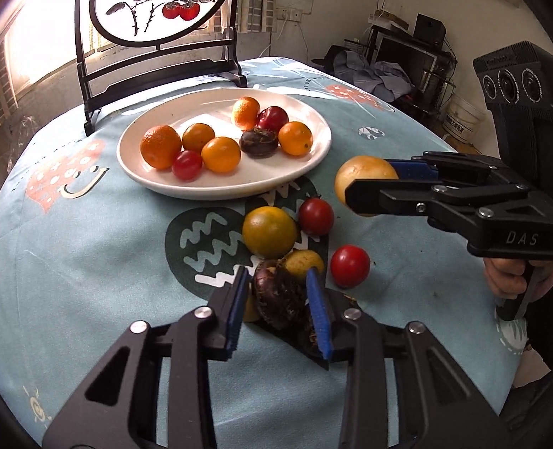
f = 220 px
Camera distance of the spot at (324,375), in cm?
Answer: Close to 11 cm.
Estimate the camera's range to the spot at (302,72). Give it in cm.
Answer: 48 cm, roughly.
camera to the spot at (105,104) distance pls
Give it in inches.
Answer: 11 in from the camera.
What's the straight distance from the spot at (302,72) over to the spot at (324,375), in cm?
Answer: Best guess: 63 cm.
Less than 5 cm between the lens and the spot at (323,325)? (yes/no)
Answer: No.
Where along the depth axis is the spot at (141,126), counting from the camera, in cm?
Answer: That's 23 cm.
